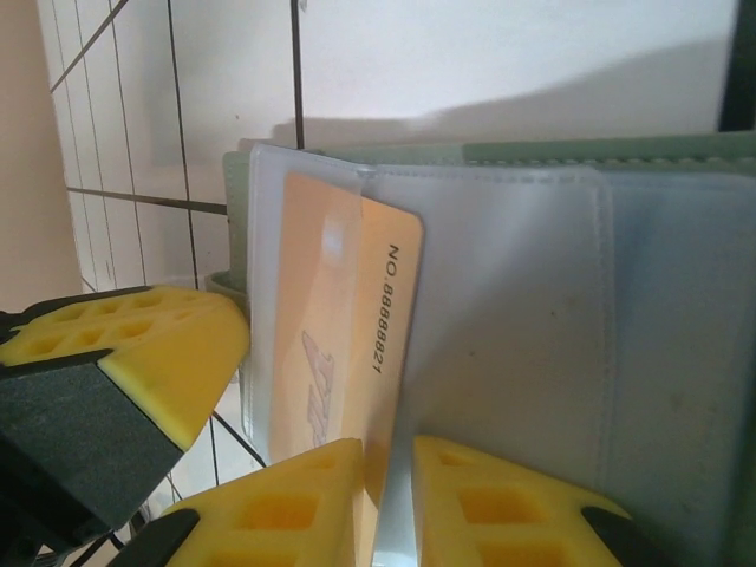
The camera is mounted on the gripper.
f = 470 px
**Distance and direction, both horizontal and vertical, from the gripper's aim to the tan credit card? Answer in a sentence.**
Translate 0.8 centimeters left and 3.6 centimeters up.

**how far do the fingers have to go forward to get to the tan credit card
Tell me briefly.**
2.4 centimeters forward.

